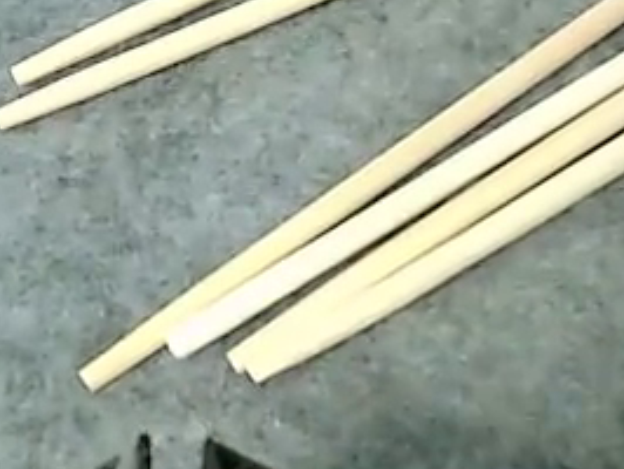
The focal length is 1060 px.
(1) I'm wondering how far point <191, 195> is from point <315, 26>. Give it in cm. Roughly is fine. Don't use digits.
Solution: Four centimetres
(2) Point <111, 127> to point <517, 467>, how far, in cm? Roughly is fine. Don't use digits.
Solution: Ten centimetres
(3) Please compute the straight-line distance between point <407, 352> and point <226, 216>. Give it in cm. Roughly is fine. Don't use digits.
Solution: Four centimetres
